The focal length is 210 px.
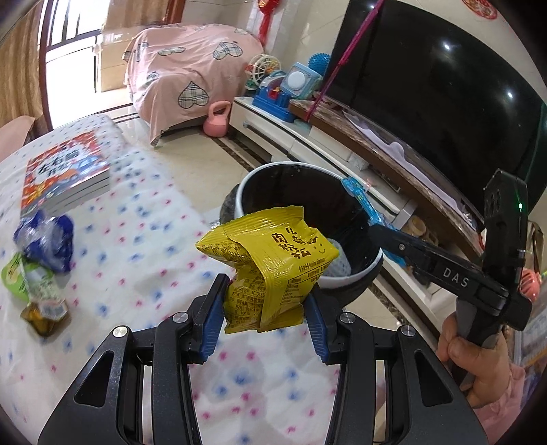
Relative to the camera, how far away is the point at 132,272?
0.582 ft

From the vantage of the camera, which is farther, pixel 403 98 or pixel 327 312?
pixel 403 98

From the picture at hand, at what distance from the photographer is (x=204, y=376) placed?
0.134m

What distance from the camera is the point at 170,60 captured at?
100.0 centimetres

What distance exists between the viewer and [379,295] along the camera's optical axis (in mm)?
799

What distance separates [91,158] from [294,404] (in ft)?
1.311

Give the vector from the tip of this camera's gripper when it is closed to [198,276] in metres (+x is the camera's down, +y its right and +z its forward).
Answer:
(0.015, -0.062, 0.061)

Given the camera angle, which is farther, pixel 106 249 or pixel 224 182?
pixel 224 182

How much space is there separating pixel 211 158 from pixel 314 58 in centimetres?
86.3

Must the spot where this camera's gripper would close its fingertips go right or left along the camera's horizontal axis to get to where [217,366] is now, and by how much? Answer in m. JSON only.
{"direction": "left", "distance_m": 0.037}

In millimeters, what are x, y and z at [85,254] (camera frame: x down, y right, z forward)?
(33, -196, 170)

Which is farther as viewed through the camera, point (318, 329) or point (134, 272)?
point (134, 272)

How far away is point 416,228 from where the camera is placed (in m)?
0.695

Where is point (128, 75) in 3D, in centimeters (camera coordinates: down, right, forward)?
(-125.2, -112.4, 115.8)

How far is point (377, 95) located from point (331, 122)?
29.7 cm

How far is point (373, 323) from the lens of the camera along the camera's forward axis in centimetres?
69.3

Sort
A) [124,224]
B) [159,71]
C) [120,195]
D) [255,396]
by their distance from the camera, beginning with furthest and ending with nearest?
[159,71] → [120,195] → [124,224] → [255,396]

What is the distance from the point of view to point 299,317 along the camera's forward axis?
0.344 ft

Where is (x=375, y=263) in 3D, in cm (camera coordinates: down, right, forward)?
(4.4, 12.9, 21.5)

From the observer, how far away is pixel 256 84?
1.151 metres

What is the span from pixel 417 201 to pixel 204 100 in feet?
4.259

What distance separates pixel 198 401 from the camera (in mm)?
118

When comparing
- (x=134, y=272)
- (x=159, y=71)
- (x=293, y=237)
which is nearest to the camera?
(x=293, y=237)

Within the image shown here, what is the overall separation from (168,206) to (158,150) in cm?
114.2

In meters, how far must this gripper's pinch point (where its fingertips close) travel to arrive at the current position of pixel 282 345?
0.083

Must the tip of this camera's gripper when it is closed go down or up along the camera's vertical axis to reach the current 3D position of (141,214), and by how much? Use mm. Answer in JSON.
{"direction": "up", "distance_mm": 47}

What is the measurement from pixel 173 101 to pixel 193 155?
0.376m
